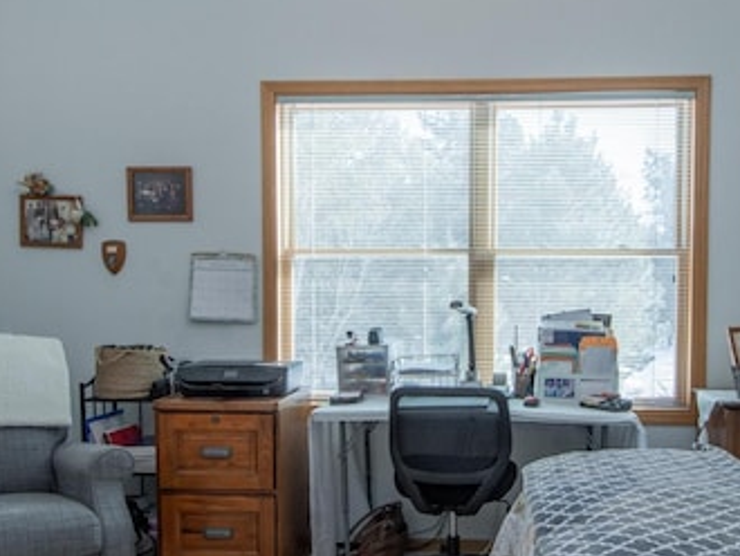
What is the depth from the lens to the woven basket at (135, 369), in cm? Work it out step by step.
Edge pixels: (94, 371), (169, 371)
Physical size across the view ≈ 33.1 cm
Apparent size = 169 − 94 = 75 px
Focal length ≈ 690 px
Depth = focal length × physical size ÷ apparent size = 690 × 33.1 ÷ 75 = 304.5 cm
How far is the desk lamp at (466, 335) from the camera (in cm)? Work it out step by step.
Edge pixels: (461, 299), (472, 382)
Physical size across the view ≈ 39.5 cm
Apparent size = √((472 − 461)² + (382 − 299)²) = 84 px
Depth = focal length × physical size ÷ apparent size = 690 × 39.5 ÷ 84 = 324.5 cm
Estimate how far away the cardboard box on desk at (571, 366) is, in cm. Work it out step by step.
Edge pixels: (536, 367), (619, 367)
Physical size across the view ≈ 36.2 cm
Apparent size = 619 − 536 = 83 px
Depth = focal length × physical size ÷ apparent size = 690 × 36.2 ÷ 83 = 300.9 cm
